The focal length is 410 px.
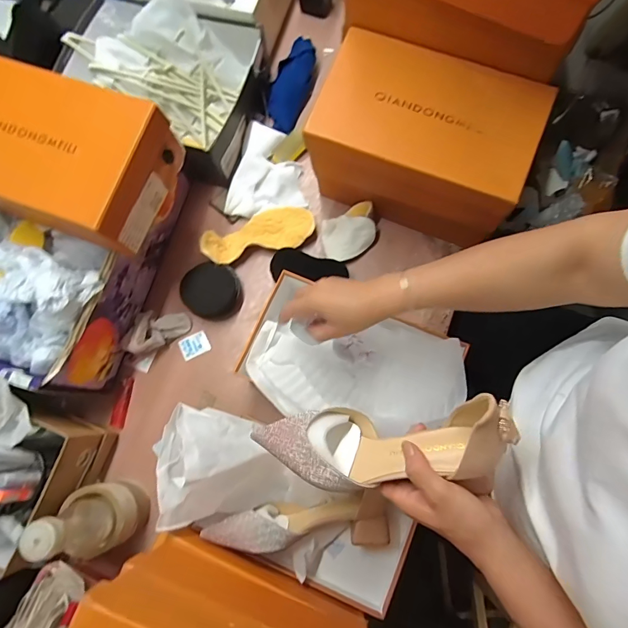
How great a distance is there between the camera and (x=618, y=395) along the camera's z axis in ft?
0.847

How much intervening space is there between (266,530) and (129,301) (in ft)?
1.322

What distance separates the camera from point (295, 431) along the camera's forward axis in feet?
1.382

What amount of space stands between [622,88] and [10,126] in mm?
1271

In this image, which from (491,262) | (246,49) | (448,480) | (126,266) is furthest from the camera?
(246,49)

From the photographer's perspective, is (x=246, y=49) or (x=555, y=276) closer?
(x=555, y=276)

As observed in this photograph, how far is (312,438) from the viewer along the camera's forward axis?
40.6 cm

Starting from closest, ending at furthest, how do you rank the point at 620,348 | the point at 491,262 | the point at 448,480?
the point at 620,348
the point at 448,480
the point at 491,262

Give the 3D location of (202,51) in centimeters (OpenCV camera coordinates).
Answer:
(-19.3, -45.7, 74.4)

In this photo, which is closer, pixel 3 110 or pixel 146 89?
pixel 3 110

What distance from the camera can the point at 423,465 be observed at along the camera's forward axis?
1.167 ft

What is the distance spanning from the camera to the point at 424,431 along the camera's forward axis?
0.394 meters

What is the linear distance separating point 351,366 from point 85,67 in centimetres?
67.1

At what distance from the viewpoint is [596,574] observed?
244 millimetres

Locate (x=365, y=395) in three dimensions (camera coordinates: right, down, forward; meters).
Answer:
(0.072, 0.114, 0.558)

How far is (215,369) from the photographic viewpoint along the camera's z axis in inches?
26.13

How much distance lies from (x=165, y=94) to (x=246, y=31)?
17.7 cm

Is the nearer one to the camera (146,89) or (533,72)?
(533,72)

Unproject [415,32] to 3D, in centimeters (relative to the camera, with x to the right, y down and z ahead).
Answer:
(13.2, -36.0, 53.5)

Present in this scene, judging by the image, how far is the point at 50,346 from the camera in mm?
551

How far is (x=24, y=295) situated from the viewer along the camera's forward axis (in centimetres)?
52.4

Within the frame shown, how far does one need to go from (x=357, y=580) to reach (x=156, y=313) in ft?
1.685

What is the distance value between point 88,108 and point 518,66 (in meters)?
0.538
